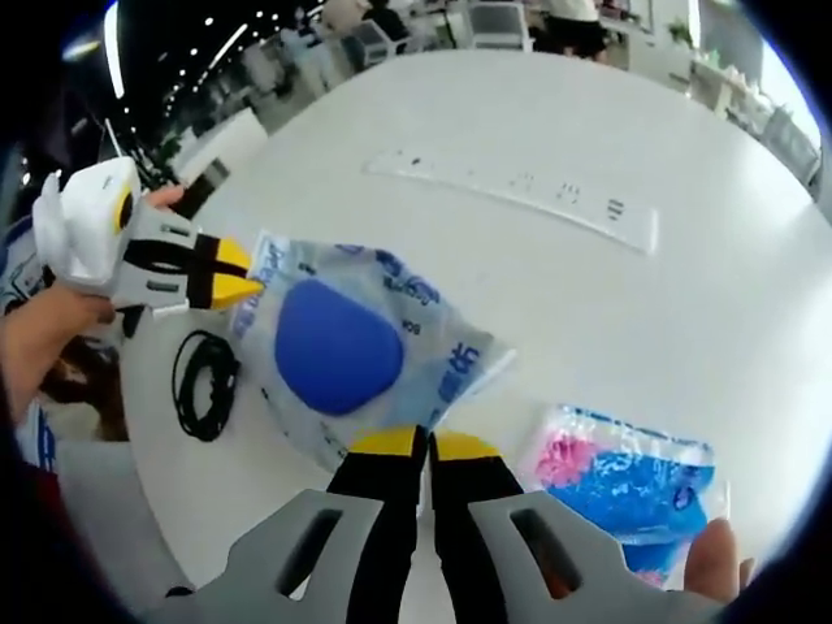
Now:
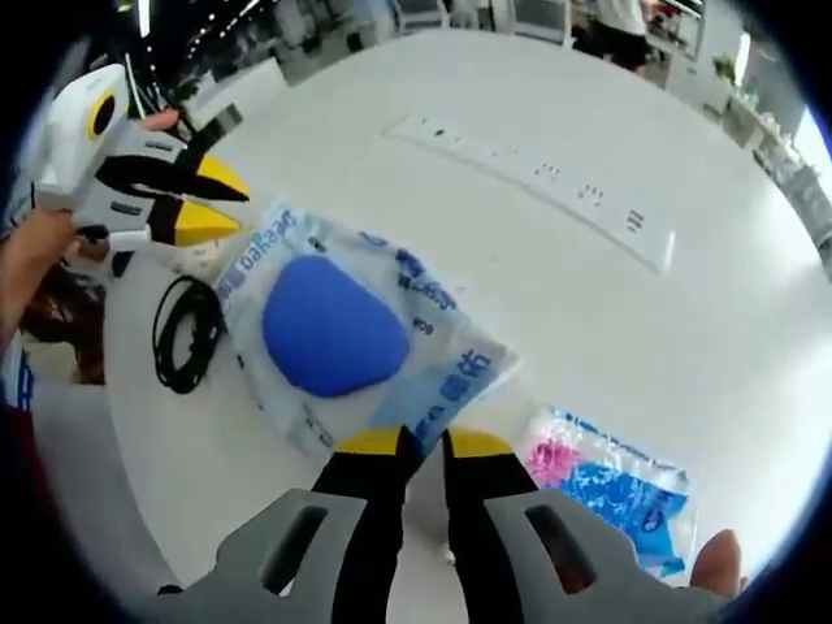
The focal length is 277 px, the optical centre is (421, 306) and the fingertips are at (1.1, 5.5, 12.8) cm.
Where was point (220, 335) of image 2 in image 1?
[237, 381]
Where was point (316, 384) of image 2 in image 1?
[329, 402]
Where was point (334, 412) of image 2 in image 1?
[348, 426]
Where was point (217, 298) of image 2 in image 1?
[230, 346]
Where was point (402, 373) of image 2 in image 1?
[401, 379]
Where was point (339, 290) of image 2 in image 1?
[333, 308]
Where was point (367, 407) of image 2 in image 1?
[376, 417]
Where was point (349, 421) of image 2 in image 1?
[361, 432]
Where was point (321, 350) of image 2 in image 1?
[330, 370]
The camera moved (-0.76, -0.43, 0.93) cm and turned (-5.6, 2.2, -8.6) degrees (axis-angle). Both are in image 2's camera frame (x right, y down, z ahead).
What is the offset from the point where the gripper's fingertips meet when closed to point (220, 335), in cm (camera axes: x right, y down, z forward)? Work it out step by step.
In image 1: (237, 381)
Lens distortion: too large to triangulate
Depth ≈ 18.5 cm
Right of the camera ≈ -16.8 cm
Down from the camera ≈ 2.4 cm
From the fingertips = (right, down, depth) − fingertips = (-16.8, 2.4, 18.5) − (1.1, 5.5, 12.8) = (-17.9, -3.1, 5.7) cm
Between the fingers? no
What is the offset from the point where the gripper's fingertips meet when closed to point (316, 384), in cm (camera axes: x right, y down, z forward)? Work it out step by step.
In image 1: (329, 402)
Lens distortion: too large to triangulate
Depth ≈ 14.2 cm
Right of the camera ≈ -5.9 cm
Down from the camera ≈ 4.3 cm
From the fingertips = (right, down, depth) − fingertips = (-5.9, 4.3, 14.2) − (1.1, 5.5, 12.8) = (-7.0, -1.2, 1.4) cm
Between the fingers? no
